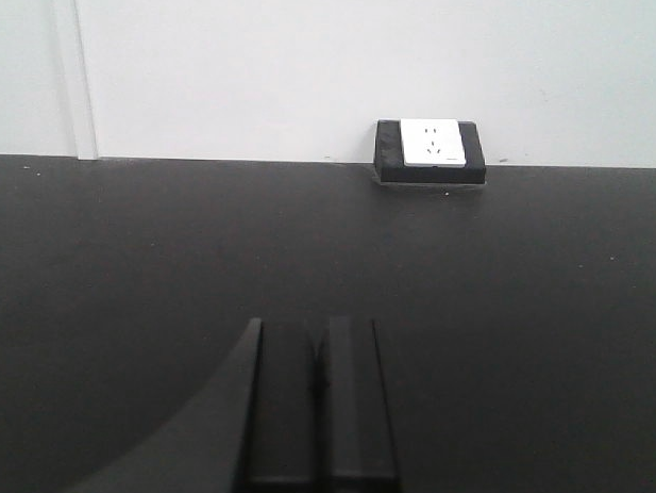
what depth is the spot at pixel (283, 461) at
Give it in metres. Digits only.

0.080

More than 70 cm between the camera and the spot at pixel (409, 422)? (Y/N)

N.

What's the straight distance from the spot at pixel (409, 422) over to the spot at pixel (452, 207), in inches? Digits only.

14.9

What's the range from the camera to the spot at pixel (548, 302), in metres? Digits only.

0.468

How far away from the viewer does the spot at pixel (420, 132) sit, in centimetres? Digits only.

75.0

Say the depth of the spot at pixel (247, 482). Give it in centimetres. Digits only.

7.4

